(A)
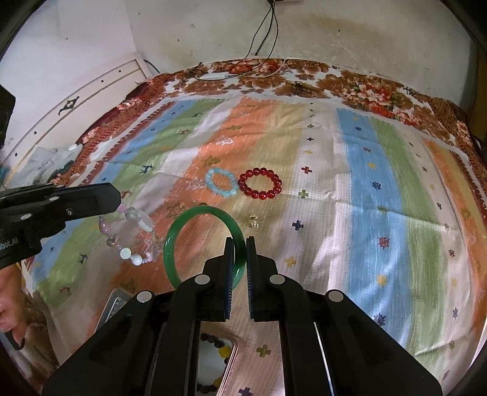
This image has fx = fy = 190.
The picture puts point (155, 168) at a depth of 376 millimeters.
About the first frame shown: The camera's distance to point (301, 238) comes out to 241 millimeters.
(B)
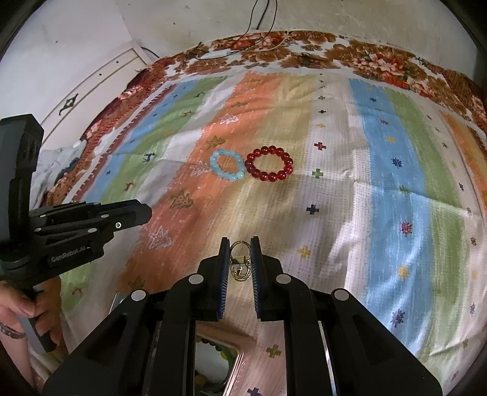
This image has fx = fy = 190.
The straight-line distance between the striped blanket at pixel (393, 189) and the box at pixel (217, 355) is 308 millimeters.
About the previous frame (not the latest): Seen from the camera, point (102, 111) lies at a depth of 712 millimeters.
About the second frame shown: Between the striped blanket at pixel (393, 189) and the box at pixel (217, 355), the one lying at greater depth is the striped blanket.
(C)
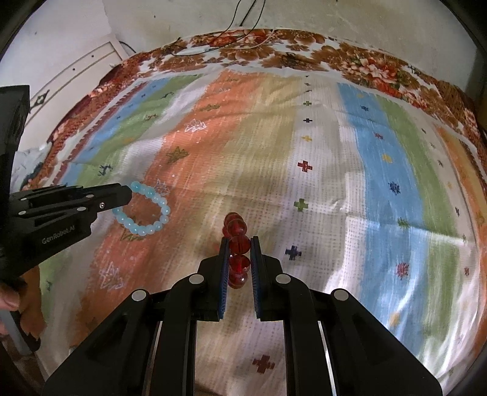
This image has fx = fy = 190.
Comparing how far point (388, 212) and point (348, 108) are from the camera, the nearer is point (388, 212).
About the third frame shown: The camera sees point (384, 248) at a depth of 162 millimeters.
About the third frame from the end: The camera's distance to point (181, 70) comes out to 867 millimeters.
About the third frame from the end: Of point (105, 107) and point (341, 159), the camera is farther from point (105, 107).
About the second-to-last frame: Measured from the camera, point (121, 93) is 719 millimeters away.
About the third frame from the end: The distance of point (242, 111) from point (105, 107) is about 819 millimeters.
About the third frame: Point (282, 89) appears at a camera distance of 354 millimeters.
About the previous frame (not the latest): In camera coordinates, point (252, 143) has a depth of 311 millimeters.
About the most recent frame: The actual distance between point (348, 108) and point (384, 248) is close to 290 millimeters.
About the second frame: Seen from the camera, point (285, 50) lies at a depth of 546 millimeters.
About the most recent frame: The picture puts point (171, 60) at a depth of 578 millimeters.
